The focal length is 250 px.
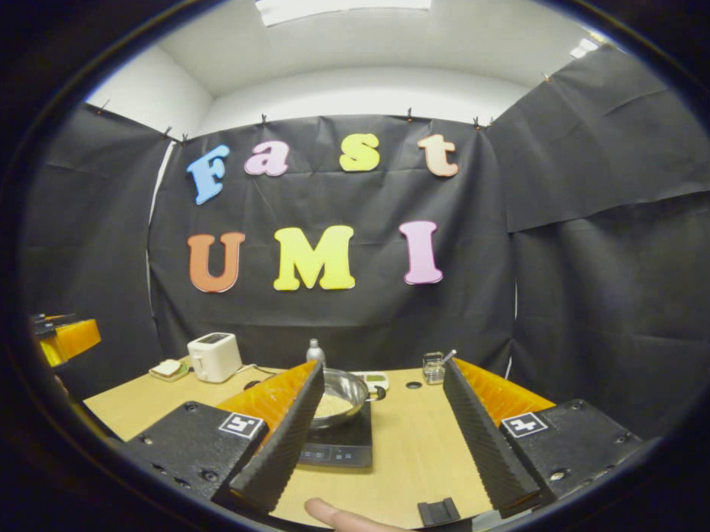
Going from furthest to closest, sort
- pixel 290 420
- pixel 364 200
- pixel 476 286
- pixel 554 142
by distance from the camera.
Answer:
1. pixel 364 200
2. pixel 476 286
3. pixel 554 142
4. pixel 290 420

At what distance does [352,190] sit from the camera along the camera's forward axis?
3.682 ft

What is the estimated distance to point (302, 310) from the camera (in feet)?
3.366

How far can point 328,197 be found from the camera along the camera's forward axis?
1121 mm

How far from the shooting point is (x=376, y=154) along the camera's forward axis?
3.745 ft

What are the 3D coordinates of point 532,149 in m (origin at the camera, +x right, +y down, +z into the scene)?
(0.745, -0.585, 0.729)

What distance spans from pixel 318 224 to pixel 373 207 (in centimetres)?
27.0

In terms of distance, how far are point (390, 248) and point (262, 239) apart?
1.928 feet

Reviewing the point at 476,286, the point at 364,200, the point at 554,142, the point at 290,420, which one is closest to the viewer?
the point at 290,420

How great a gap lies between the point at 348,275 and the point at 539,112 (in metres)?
1.219

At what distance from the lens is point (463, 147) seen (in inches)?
43.36

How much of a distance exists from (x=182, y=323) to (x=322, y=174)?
3.551 feet

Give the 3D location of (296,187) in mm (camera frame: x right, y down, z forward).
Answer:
(-295, -434, 1122)

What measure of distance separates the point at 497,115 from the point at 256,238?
1.700 m

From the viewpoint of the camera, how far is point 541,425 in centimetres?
5.0

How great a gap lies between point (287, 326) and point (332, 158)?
0.949 meters

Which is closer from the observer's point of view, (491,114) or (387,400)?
(387,400)

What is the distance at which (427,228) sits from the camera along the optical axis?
1.035 metres

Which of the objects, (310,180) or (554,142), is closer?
(554,142)

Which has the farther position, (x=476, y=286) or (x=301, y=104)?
(x=301, y=104)

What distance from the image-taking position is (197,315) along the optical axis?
969 millimetres

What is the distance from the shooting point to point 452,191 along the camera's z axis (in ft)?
3.453

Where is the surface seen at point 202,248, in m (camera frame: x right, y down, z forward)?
(-0.737, -0.095, 1.013)
